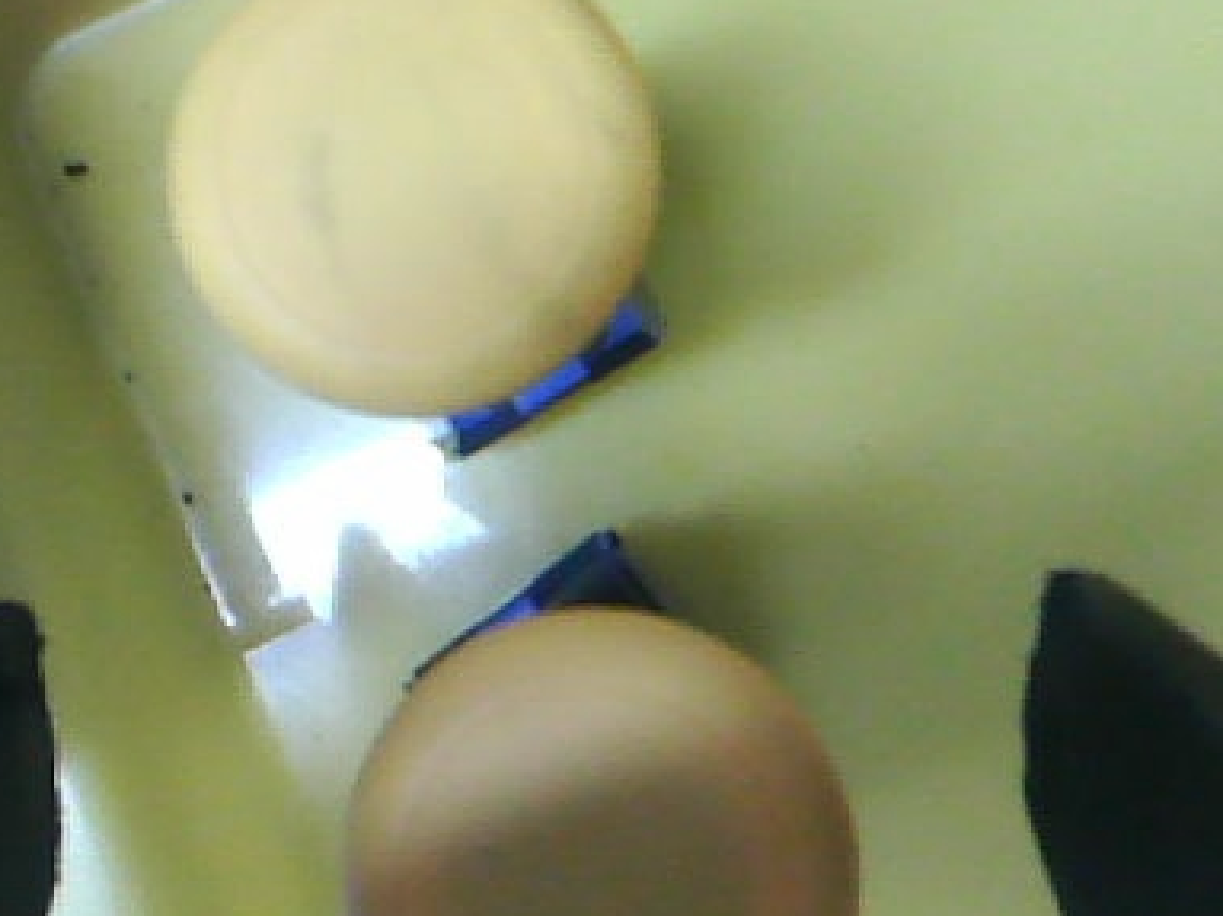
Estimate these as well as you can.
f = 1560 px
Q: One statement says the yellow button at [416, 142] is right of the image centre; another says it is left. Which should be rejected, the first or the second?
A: The first
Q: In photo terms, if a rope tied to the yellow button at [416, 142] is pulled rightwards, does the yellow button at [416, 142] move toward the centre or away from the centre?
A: Toward the centre
